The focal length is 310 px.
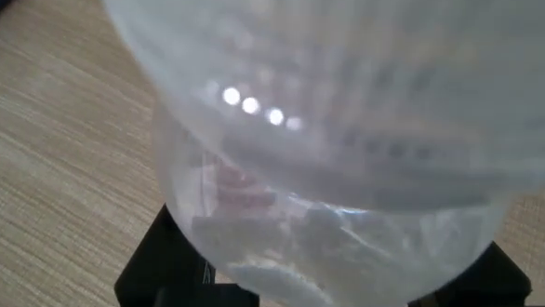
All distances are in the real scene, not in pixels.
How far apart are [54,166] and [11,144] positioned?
1.56 inches

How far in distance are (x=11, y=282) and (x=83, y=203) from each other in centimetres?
5.9

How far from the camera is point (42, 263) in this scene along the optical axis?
0.615 ft

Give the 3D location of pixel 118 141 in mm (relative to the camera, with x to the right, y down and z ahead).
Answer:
(-111, -8, 218)

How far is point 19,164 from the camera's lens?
8.31 inches

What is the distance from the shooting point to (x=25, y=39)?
9.95 inches

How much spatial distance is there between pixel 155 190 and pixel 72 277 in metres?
0.071

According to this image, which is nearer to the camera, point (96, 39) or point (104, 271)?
point (104, 271)

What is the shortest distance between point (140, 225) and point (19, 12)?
0.752 feet

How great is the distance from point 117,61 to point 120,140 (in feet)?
0.231

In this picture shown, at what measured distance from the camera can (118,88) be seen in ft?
0.767

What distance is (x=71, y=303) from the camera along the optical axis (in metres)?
0.179

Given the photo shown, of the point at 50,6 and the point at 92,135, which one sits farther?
the point at 50,6

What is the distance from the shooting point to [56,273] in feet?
0.608

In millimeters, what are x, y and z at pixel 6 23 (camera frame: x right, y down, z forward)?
(-230, -112, 259)

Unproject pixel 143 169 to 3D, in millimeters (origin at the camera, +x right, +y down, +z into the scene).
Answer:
(-89, 11, 210)

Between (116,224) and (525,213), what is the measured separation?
267 millimetres

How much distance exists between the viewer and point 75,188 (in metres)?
0.205

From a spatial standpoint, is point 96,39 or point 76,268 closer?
point 76,268

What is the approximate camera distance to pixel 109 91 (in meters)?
0.233

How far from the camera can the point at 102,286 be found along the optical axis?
18.3cm
